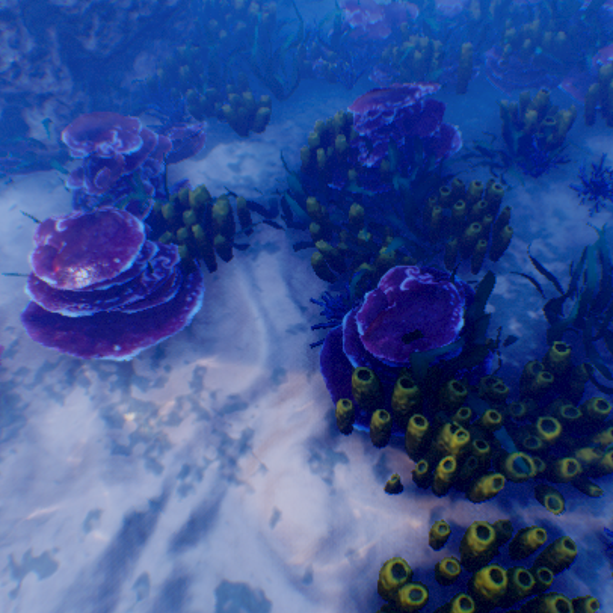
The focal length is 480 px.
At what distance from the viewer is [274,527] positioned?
140 inches

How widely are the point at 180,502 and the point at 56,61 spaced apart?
19.1 feet

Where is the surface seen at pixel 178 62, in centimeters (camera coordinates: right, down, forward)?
(-198, -384, 790)

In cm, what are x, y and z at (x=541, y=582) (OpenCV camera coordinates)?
(141, 165, 274)

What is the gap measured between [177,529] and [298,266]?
2.80 meters

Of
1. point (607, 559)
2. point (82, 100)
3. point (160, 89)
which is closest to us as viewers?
point (607, 559)

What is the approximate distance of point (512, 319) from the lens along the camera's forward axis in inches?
178

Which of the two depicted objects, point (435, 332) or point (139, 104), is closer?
point (435, 332)

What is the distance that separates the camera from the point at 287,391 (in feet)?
14.1

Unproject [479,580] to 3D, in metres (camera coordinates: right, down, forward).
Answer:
(1.01, 1.59, 2.70)

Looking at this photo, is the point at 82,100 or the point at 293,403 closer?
the point at 293,403

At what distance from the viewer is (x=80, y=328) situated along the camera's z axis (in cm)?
474

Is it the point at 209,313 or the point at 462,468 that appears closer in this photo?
the point at 462,468

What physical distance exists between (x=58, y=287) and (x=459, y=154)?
16.1ft

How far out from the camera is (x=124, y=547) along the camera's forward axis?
362 centimetres

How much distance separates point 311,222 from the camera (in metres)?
5.17

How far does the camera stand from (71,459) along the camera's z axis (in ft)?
13.6

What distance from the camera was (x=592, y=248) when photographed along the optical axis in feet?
13.4

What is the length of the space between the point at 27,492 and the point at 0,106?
204 inches

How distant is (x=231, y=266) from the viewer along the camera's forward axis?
17.7ft

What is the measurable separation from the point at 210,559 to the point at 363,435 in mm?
1452

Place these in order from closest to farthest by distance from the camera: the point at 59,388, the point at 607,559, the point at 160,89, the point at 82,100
1. the point at 607,559
2. the point at 59,388
3. the point at 82,100
4. the point at 160,89

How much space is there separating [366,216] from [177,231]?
6.53 feet
